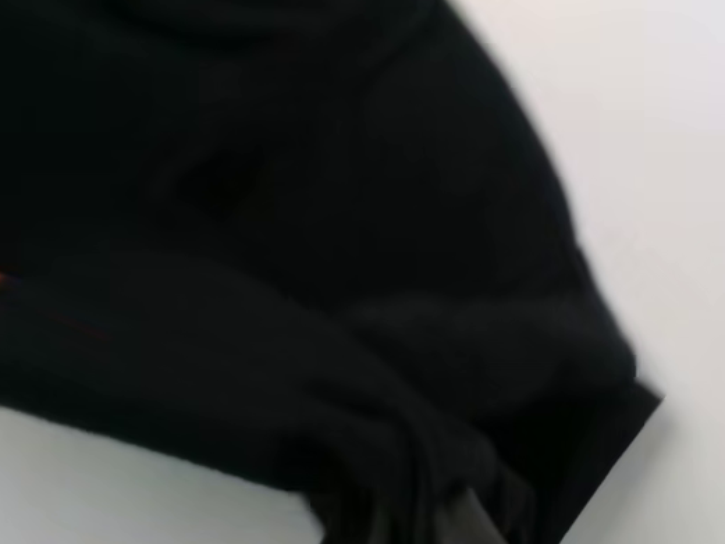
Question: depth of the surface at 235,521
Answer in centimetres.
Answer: Roughly 28.2 centimetres

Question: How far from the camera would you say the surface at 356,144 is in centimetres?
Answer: Roughly 28.9 centimetres

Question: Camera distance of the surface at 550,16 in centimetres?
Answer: Roughly 30.5 centimetres

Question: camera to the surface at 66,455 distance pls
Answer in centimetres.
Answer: Roughly 27.6 centimetres

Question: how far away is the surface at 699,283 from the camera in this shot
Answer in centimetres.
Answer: Roughly 31.0 centimetres

